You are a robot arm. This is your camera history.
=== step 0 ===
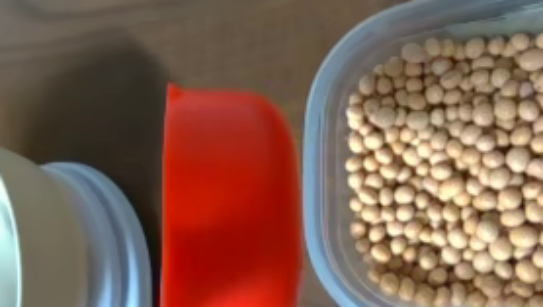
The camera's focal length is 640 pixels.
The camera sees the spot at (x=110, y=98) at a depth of 41 centimeters.
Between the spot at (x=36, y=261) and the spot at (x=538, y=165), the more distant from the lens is the spot at (x=36, y=261).
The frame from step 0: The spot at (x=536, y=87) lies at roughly 22 centimeters from the camera.
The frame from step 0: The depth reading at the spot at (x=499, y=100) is 23 centimeters.
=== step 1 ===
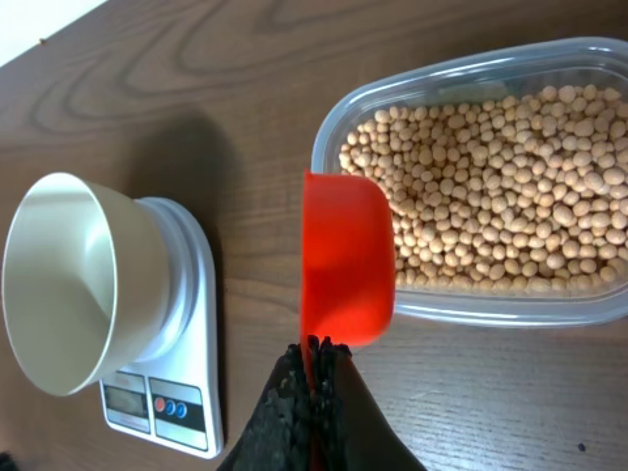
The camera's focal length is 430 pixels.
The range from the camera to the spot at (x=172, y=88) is 41 centimeters.
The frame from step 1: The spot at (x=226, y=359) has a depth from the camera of 36 centimeters.
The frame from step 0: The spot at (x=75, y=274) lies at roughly 32 centimeters from the camera.
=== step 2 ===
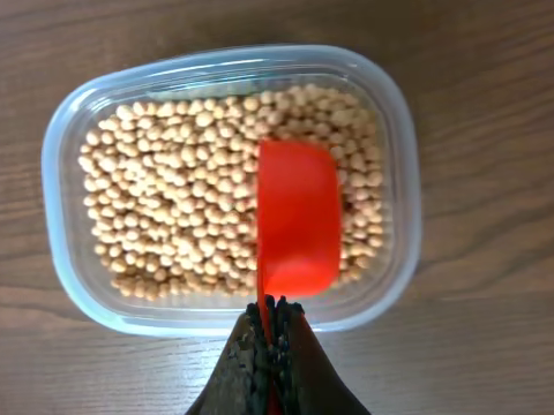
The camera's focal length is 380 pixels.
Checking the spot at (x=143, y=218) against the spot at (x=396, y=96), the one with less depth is the spot at (x=396, y=96).
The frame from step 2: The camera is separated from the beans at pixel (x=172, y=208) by 18 centimeters.
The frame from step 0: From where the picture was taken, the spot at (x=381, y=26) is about 23 centimeters away.
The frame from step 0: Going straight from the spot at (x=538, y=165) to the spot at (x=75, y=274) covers 22 centimeters.
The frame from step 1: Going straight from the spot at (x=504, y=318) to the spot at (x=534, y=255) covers 3 centimeters.
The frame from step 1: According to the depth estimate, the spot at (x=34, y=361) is 34 centimeters from the camera.
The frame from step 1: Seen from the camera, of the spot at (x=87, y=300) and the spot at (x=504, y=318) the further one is the spot at (x=87, y=300).
